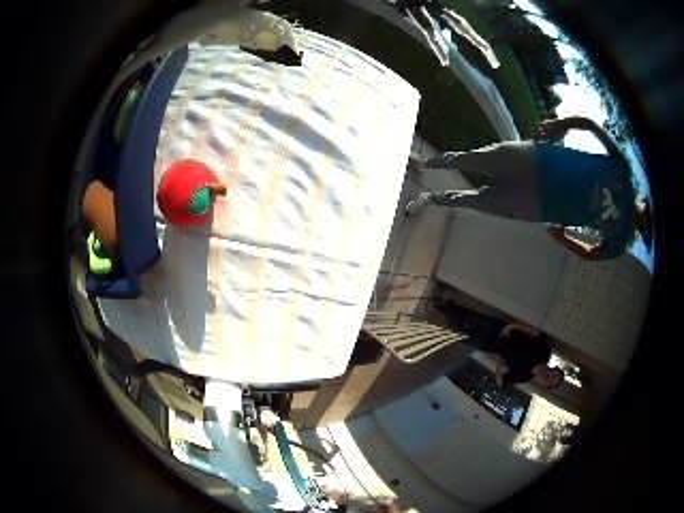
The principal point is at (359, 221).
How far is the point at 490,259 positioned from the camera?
1158 mm

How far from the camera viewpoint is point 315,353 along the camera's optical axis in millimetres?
285

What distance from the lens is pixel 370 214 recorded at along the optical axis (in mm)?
283

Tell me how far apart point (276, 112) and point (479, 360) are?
563.0 cm

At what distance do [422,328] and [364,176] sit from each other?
2.237ft

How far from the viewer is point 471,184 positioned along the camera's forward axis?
1.68 meters

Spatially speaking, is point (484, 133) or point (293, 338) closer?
point (293, 338)

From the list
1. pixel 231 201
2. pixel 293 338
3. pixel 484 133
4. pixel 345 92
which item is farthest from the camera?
pixel 484 133

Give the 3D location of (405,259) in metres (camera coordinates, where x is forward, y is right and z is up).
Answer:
(1.379, 0.425, -0.201)

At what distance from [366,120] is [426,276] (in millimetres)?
1622

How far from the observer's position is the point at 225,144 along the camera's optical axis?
0.16 meters

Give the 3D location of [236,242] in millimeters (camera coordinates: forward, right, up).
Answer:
(192, -169, -8)

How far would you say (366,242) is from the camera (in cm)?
29.0

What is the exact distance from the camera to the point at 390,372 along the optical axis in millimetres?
1777

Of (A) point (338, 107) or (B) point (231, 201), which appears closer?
(B) point (231, 201)

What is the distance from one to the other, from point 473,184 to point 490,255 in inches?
40.30

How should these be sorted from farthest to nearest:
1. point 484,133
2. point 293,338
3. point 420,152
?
point 484,133 → point 420,152 → point 293,338

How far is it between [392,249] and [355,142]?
3.656 ft

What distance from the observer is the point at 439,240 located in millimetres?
1550

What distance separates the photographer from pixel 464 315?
1.35m

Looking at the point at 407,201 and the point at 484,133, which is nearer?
the point at 407,201

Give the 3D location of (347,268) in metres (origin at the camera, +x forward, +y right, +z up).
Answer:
(0.281, -0.017, -0.055)

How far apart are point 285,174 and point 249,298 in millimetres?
195
